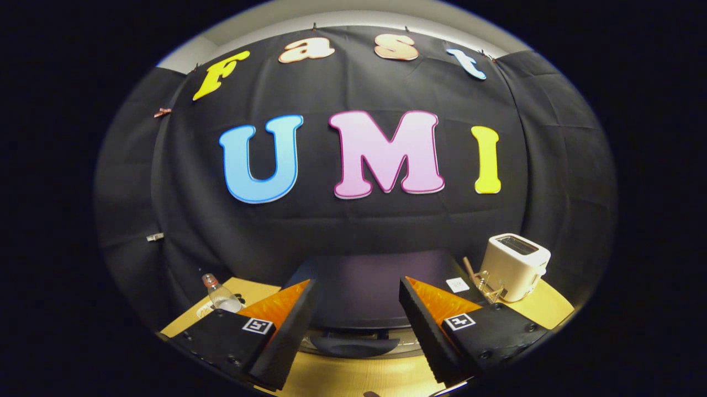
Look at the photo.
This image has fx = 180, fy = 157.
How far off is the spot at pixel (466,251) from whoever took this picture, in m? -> The spot at pixel (466,251) sits about 0.591 m away.
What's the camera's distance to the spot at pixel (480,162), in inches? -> Roughly 21.3 in.
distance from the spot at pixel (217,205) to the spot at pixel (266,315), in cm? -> ~64.4 cm
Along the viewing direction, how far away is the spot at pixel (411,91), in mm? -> It's about 493 mm away.
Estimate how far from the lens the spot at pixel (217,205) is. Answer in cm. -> The camera is 52.0 cm from the spot at pixel (217,205).
